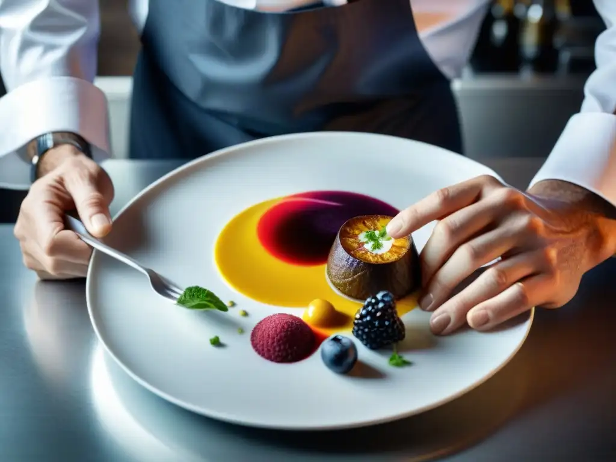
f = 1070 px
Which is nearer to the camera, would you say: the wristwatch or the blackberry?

the blackberry

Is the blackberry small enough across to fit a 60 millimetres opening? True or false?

true

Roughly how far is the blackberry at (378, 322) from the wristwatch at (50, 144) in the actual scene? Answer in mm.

346 millimetres

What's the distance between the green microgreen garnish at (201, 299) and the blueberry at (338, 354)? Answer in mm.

108 millimetres

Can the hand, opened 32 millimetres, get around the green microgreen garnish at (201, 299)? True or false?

true

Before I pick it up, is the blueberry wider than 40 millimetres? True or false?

false

